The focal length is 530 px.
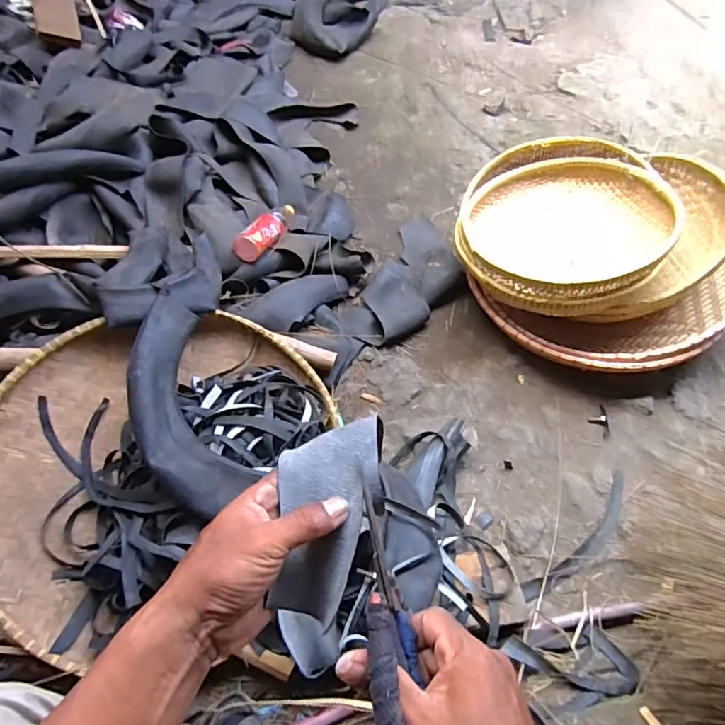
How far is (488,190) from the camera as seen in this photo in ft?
3.574

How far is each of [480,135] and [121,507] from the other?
1158 millimetres

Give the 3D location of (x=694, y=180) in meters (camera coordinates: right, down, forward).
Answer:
(0.636, -0.350, 1.022)

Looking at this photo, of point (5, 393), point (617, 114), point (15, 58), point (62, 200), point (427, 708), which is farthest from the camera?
point (617, 114)

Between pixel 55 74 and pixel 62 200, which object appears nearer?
pixel 62 200

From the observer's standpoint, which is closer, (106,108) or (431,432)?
(431,432)

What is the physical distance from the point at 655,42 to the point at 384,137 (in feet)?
2.758

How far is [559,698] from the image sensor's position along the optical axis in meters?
0.728

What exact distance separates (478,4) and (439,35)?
0.646 ft

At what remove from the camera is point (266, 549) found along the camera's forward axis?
13.43 inches

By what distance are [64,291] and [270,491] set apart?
0.743m

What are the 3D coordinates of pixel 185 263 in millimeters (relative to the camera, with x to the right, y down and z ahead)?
(-334, -186, 1005)

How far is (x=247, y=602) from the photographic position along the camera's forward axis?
33.7cm

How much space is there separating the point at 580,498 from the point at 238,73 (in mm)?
1235

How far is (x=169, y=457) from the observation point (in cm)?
76.5

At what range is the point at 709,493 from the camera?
86.5 centimetres

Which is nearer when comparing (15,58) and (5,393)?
(5,393)

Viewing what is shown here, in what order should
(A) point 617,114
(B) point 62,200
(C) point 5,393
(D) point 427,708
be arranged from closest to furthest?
1. (D) point 427,708
2. (C) point 5,393
3. (B) point 62,200
4. (A) point 617,114

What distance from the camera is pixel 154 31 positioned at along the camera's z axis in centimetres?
134.4

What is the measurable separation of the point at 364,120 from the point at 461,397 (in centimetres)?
78.9

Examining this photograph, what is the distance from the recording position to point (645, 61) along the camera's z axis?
1.447m

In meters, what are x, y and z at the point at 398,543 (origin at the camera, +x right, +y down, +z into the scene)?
(0.050, 0.255, 0.751)

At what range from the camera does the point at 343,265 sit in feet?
3.634
